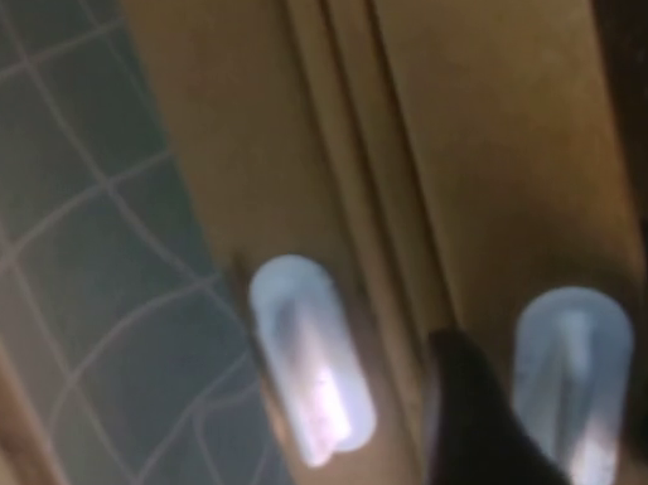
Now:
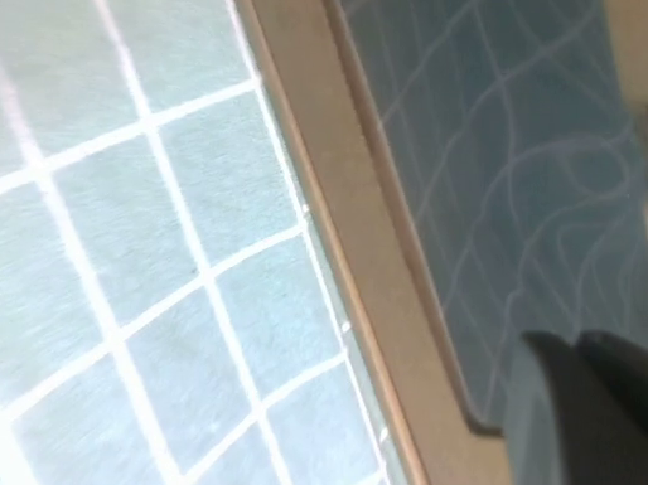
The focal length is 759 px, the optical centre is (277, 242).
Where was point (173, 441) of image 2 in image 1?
out of view
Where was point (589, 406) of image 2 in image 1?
on the gripper
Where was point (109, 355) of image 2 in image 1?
out of view
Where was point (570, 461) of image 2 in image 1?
on the gripper
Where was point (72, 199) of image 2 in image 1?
out of view
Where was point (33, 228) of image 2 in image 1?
out of view
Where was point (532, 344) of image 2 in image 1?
on the gripper
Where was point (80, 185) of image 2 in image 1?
out of view
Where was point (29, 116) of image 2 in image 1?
out of view
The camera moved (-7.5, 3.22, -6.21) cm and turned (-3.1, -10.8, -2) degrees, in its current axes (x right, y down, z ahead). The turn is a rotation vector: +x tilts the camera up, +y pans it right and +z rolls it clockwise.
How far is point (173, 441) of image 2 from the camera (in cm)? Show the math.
In image 1: out of view, so can't triangulate
Depth by eye ≈ 22.0 cm
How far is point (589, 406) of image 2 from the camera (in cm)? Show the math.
In image 1: it moves with the camera, so can't triangulate
Depth by eye ≈ 8.6 cm
